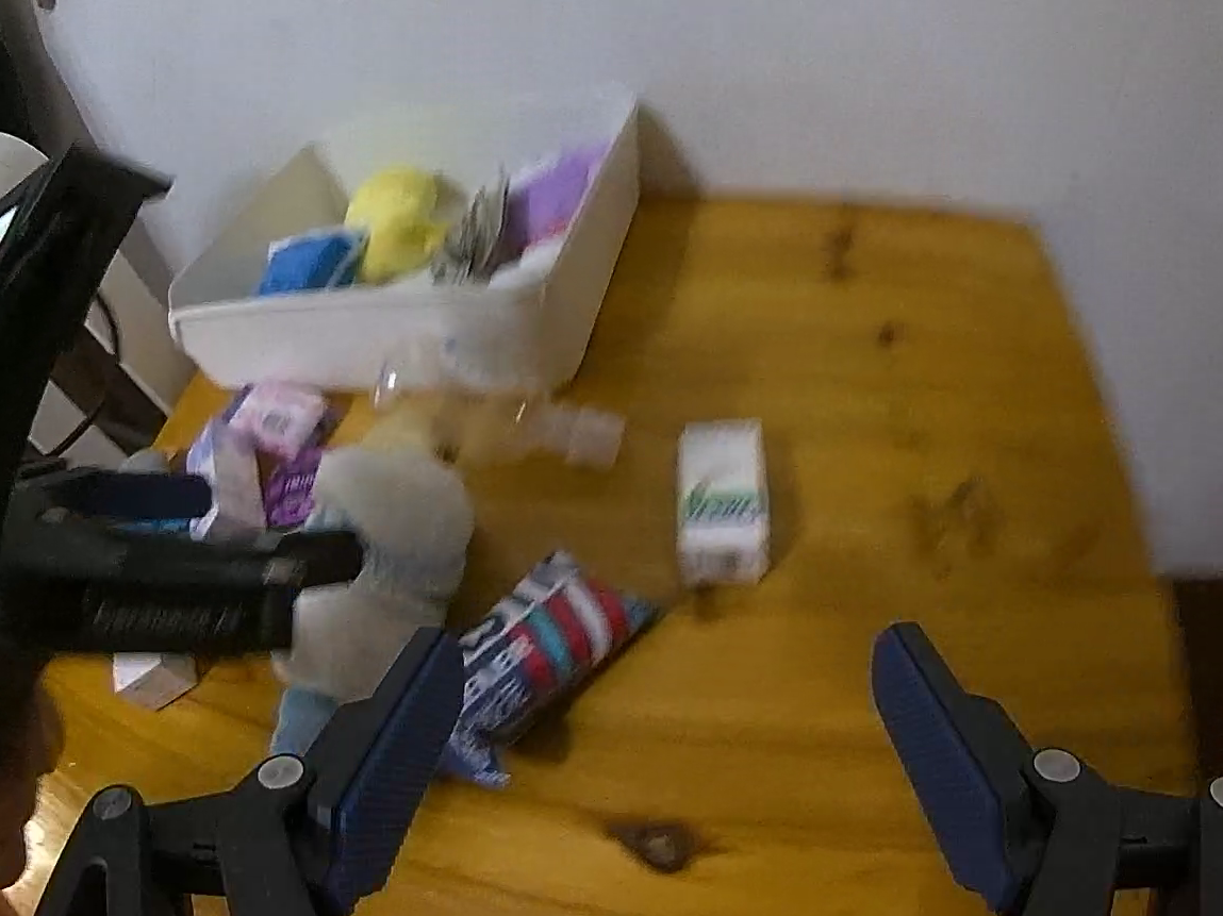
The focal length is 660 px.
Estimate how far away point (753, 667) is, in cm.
26.2
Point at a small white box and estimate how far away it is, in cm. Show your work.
Position in the image: (721, 502)
Opposite edges: (723, 421), (723, 585)
Size in the image = 585 − 421 = 164 px
Physical size ≈ 7.3 cm
Depth = focal length × physical size ÷ size in the image = 660 × 7.3 ÷ 164 = 29.4 cm
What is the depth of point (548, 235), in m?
0.405
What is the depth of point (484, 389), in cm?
35.4
